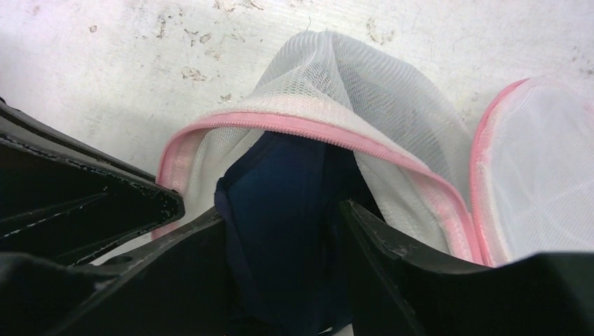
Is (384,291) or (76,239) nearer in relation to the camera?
(384,291)

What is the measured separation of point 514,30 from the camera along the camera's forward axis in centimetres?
23.1

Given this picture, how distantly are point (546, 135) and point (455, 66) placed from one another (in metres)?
0.080

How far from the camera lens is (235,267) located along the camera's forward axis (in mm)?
125

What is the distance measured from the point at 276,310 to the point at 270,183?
0.181ft

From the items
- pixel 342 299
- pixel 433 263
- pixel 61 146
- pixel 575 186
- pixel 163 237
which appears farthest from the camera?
pixel 575 186

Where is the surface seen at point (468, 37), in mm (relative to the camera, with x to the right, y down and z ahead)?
(135, -101, 232)

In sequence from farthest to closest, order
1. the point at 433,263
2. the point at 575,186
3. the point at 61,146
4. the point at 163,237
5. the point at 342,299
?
the point at 575,186 > the point at 342,299 > the point at 61,146 > the point at 163,237 > the point at 433,263

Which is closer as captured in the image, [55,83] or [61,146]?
[61,146]

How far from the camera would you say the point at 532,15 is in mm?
231

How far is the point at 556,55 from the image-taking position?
0.225m

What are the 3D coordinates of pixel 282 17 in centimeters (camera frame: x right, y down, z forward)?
(-1.0, -12.2, 24.6)

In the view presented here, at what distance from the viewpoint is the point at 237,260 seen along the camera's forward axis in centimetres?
12.4

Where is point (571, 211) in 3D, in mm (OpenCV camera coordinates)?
(191, 30, 208)

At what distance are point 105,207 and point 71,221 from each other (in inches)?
0.49

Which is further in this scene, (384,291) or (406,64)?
(406,64)

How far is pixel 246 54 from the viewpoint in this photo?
9.57 inches

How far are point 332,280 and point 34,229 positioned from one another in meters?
0.119

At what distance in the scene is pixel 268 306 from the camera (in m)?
0.129

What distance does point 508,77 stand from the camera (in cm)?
22.6

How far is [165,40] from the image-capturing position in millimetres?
250

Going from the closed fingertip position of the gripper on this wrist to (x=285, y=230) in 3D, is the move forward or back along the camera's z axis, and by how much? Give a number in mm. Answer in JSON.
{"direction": "back", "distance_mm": 25}

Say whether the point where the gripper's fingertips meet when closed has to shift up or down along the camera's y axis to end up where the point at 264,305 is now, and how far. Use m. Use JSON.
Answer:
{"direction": "down", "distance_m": 0.040}

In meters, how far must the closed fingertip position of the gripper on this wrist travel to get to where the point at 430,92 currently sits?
0.146

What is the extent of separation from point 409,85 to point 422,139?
41mm

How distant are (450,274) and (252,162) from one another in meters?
0.088

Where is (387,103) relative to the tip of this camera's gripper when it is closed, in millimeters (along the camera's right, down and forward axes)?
(62, -59, 44)
